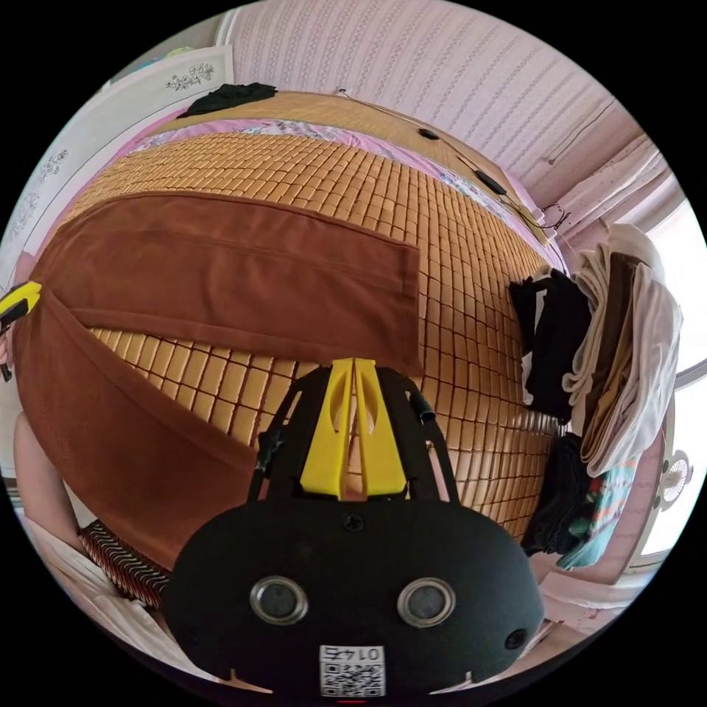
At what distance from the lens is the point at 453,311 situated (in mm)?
289

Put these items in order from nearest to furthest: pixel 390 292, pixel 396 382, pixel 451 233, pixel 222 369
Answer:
pixel 396 382 < pixel 222 369 < pixel 390 292 < pixel 451 233

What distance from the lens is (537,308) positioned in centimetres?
27.0

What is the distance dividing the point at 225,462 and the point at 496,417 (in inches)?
13.77

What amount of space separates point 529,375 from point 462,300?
0.571ft

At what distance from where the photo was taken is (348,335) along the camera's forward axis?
0.756 ft

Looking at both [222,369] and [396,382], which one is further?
[222,369]

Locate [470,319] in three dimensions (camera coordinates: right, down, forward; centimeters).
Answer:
(18.2, -6.5, 29.4)

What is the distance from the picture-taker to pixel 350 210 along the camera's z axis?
0.954 feet

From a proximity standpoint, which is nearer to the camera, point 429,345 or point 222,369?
point 222,369

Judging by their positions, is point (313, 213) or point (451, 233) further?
point (451, 233)

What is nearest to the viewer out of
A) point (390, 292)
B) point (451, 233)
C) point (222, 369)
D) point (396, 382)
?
point (396, 382)

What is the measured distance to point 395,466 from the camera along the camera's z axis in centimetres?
6.3

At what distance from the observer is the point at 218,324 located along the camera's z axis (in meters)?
0.197

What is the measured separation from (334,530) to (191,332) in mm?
242

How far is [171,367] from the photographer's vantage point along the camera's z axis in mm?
174

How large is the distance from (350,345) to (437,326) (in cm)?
13.2

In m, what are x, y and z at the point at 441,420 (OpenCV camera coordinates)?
(0.107, 0.074, 0.237)

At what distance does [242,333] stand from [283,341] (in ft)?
0.151

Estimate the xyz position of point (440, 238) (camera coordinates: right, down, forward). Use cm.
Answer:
(16.0, -23.1, 33.0)

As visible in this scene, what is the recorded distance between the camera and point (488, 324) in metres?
0.303

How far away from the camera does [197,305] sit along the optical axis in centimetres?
19.3

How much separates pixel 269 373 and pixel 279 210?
9.77 inches
